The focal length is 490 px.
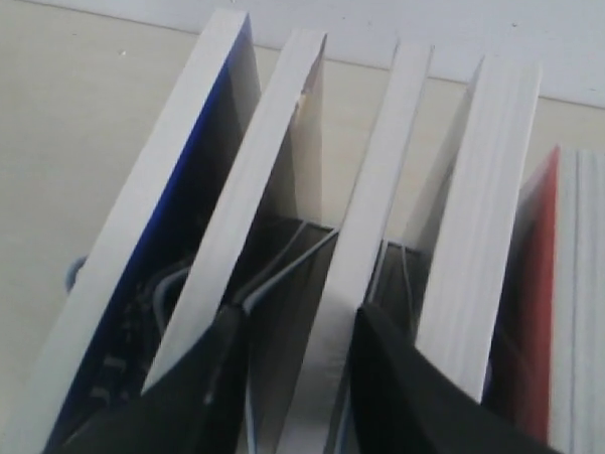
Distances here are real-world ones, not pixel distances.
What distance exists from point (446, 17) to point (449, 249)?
0.851 feet

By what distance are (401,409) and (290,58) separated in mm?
118

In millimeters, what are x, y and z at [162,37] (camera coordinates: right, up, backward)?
(-119, 162, -421)

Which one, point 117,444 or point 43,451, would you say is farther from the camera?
point 43,451

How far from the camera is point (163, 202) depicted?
150 millimetres

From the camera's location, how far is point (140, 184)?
149 mm

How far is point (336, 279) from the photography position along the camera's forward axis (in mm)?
130

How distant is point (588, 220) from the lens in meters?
0.127

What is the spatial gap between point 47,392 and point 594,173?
152 millimetres

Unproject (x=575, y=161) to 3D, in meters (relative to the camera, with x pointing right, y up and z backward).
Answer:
(0.073, 0.018, -0.133)

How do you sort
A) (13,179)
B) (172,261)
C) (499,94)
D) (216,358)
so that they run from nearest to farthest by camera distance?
1. (216,358)
2. (499,94)
3. (172,261)
4. (13,179)

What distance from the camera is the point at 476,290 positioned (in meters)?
0.122

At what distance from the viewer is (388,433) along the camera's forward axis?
8.6 cm

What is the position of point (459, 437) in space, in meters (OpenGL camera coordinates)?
(0.021, -0.028, -0.069)

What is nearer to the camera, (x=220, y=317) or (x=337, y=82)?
(x=220, y=317)

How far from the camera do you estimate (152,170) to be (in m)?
0.150

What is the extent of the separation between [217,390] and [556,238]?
0.092 metres

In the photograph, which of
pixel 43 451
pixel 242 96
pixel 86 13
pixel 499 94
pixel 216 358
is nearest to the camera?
pixel 216 358

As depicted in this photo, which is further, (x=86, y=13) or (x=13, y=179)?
(x=86, y=13)

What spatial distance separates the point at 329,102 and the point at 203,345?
0.323 metres

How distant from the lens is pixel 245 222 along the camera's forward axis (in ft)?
0.457

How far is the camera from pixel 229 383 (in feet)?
0.296

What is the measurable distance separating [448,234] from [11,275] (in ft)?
1.105
